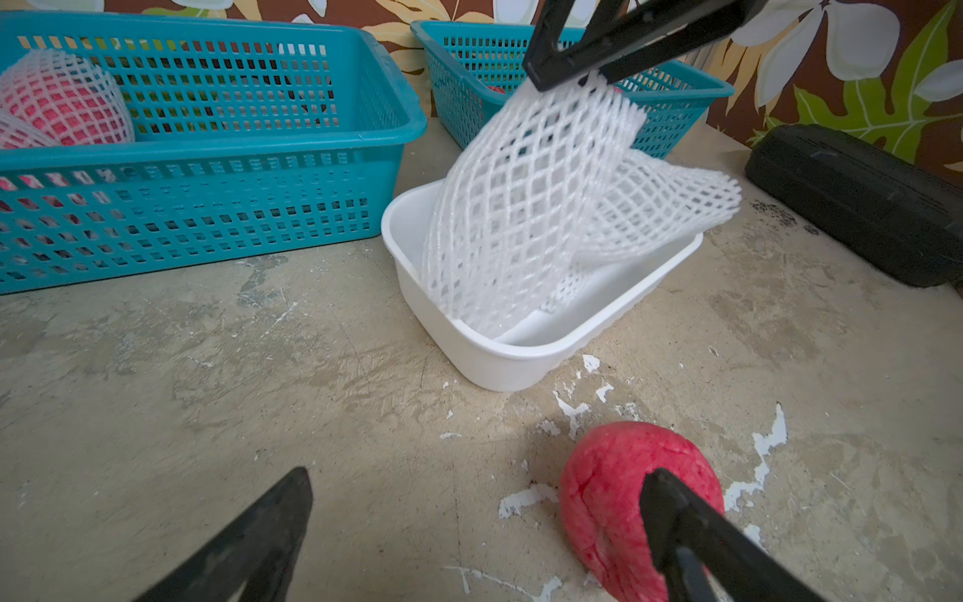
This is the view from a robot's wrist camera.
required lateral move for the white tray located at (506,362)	right
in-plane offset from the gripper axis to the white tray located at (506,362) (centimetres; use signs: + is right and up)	(1.5, -2.6)
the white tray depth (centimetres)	18.6
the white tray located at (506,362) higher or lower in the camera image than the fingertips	higher
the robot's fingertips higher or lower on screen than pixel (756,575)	higher
